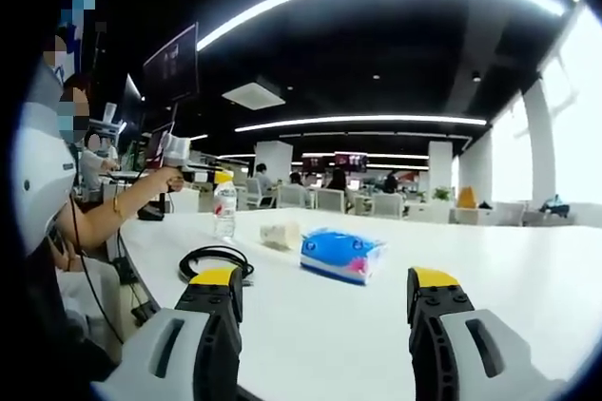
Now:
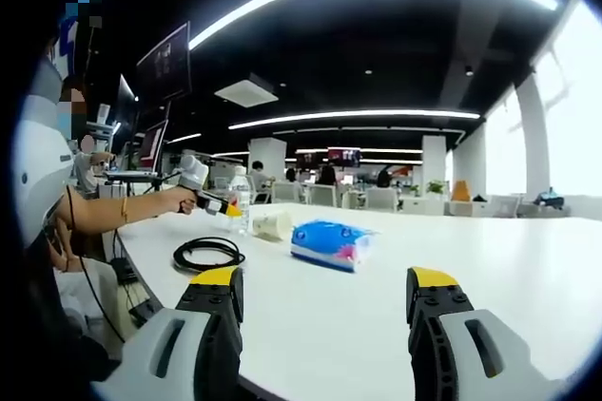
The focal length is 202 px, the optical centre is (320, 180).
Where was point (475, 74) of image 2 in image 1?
[482, 80]
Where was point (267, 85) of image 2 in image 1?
[274, 89]
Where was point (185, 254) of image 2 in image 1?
[191, 263]
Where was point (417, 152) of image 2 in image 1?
[423, 158]
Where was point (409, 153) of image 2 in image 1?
[415, 159]
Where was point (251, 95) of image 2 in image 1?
[258, 98]
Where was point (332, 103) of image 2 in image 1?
[339, 107]
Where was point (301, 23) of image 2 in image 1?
[308, 26]
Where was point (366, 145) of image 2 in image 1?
[373, 150]
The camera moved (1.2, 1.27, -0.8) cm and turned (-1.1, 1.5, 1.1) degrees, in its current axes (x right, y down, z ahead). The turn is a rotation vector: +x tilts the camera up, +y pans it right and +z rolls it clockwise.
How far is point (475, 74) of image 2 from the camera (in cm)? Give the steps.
Same point in image 1: (482, 80)
Lens distortion: too large to triangulate
Estimated depth: about 251.8 cm
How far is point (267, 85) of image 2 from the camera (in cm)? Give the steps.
Same point in image 1: (274, 89)
Lens distortion: too large to triangulate
Estimated depth: about 380.4 cm
